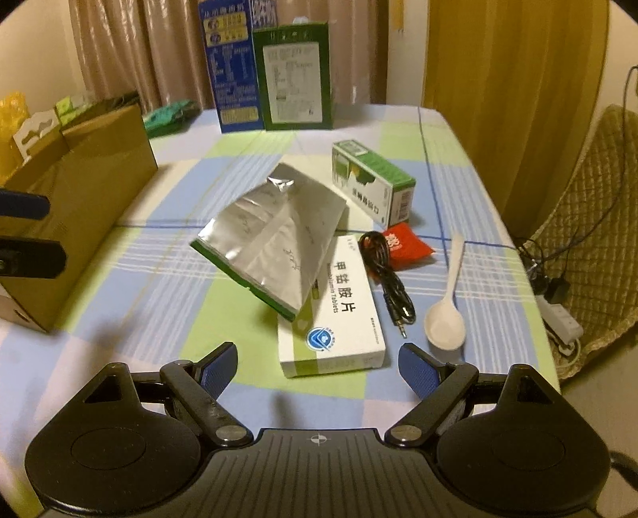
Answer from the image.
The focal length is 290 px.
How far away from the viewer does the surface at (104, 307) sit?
26cm
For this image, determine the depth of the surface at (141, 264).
30cm
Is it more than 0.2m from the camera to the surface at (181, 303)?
yes
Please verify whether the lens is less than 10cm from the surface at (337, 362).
no
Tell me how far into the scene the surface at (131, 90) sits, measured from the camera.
128cm
